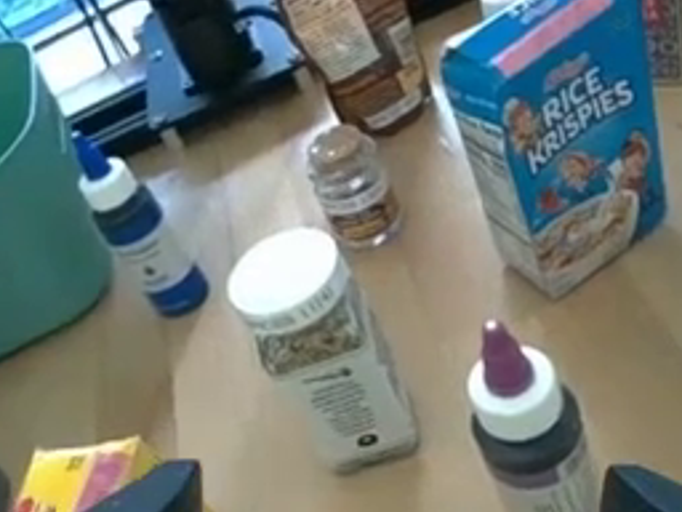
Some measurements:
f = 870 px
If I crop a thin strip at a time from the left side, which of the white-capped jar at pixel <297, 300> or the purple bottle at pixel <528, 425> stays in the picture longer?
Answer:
The purple bottle.
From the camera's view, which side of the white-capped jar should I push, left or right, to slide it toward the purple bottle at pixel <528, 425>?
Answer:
Left.
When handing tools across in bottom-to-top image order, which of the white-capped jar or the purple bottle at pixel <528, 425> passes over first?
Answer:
The purple bottle.
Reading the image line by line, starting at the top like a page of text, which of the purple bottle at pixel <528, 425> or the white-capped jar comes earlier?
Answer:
The white-capped jar.
